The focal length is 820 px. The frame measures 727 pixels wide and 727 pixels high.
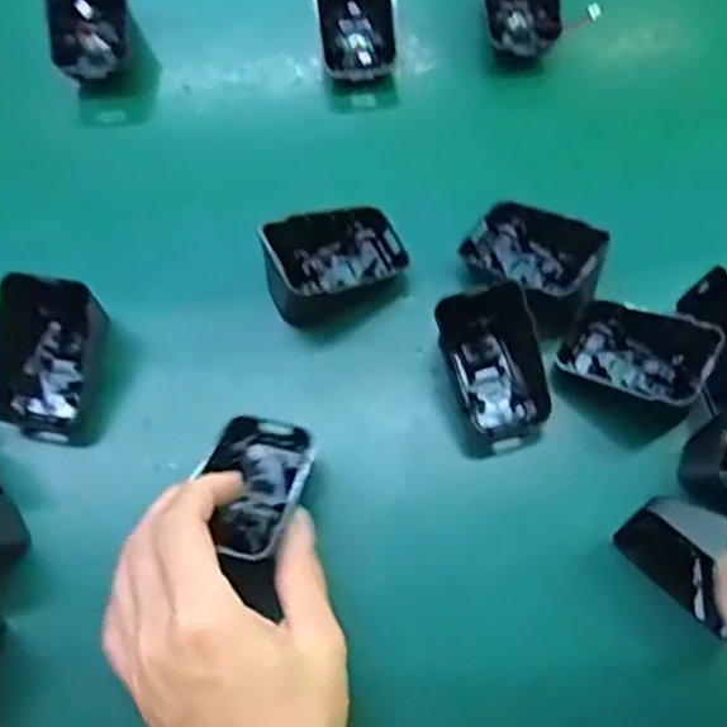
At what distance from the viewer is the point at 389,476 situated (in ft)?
1.313

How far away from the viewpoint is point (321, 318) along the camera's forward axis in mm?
419

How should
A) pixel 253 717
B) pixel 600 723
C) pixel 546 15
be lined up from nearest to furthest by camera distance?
pixel 253 717
pixel 600 723
pixel 546 15

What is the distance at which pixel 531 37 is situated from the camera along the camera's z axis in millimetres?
481

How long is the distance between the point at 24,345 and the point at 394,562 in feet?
0.665

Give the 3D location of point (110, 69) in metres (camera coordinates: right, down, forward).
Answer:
(-0.140, -0.163, 0.481)

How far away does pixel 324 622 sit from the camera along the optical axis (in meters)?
0.318

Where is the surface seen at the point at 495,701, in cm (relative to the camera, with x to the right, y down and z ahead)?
(6.3, 16.2, 37.9)

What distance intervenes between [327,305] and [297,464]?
0.097 metres

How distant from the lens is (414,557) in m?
0.397

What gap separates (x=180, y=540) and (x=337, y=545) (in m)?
0.107

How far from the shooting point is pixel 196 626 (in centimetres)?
29.1

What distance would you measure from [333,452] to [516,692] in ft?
0.475

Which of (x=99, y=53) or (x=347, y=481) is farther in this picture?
(x=99, y=53)

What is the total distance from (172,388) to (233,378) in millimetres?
29

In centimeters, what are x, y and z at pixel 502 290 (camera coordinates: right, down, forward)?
(6.4, -3.3, 37.8)

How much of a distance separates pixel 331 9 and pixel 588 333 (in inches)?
9.42

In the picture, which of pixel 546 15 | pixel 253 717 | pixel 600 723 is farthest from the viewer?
pixel 546 15

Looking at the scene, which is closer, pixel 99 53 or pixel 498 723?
pixel 498 723

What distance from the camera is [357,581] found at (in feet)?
1.298

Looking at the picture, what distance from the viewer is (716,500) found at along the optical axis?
37.3 cm

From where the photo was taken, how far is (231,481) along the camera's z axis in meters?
0.344

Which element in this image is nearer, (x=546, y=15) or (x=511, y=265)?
(x=511, y=265)
